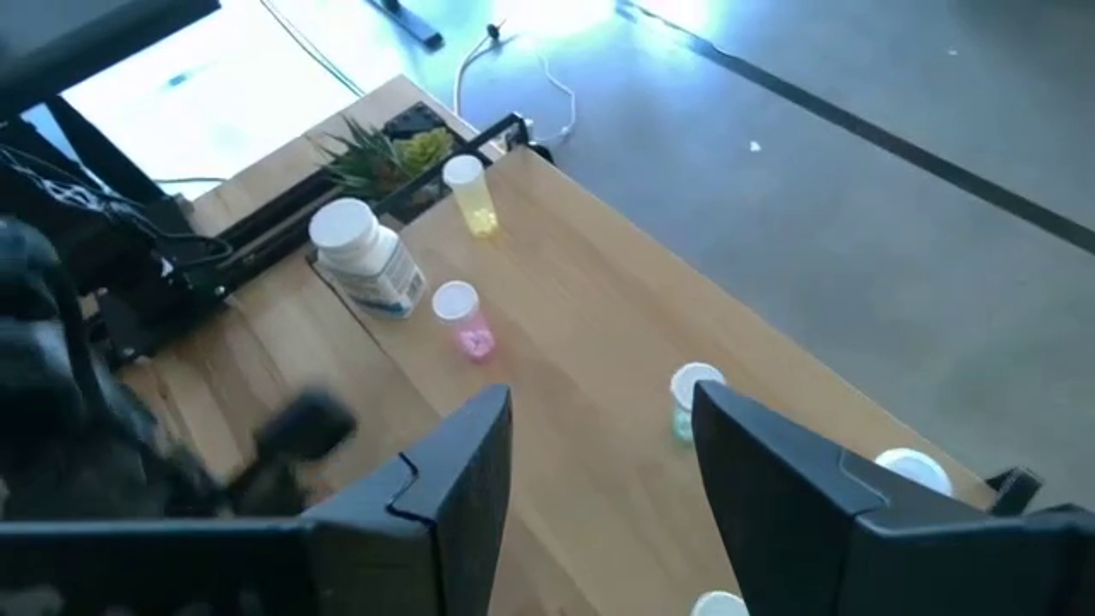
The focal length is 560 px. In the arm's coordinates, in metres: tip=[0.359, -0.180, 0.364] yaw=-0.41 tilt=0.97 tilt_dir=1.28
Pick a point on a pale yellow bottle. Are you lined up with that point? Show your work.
Pale yellow bottle: pixel (466, 178)
Spot straight below the gripper: (643, 581)
Error right in the picture ≈ -0.099 m
Error up in the picture ≈ 0.242 m
Picture right, in the arm's axes = (cos(yaw), sin(yaw)) = (cos(-0.41), sin(-0.41)) = (0.917, -0.399)
Picture up, in the arm's axes = (-sin(yaw), cos(yaw)) = (0.399, 0.917)
Move = error right × picture right + error up × picture up = -0.099 × (0.917, -0.399) + 0.242 × (0.399, 0.917) = (0.006, 0.261) m
Target = tip + move = (0.359, -0.180) + (0.006, 0.261) = (0.365, 0.081) m
Length of the move = √(0.006² + 0.261²) = 0.261 m
Lined up (within 0.02 m)? 0.261 ≥ 0.02, so no
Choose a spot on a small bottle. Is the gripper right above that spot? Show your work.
Small bottle: pixel (366, 259)
Spot straight below the gripper: (643, 581)
Error right in the picture ≈ -0.155 m
Error up in the picture ≈ 0.175 m
Picture right, in the arm's axes = (cos(yaw), sin(yaw)) = (cos(-0.41), sin(-0.41)) = (0.917, -0.399)
Picture up, in the arm's axes = (-sin(yaw), cos(yaw)) = (0.399, 0.917)
Move = error right × picture right + error up × picture up = -0.155 × (0.917, -0.399) + 0.175 × (0.399, 0.917) = (-0.072, 0.222) m
Target = tip + move = (0.359, -0.180) + (-0.072, 0.222) = (0.287, 0.042) m
Length of the move = √((-0.072)² + 0.222²) = 0.233 m
Lined up (within 0.02 m)? 0.233 ≥ 0.02, so no
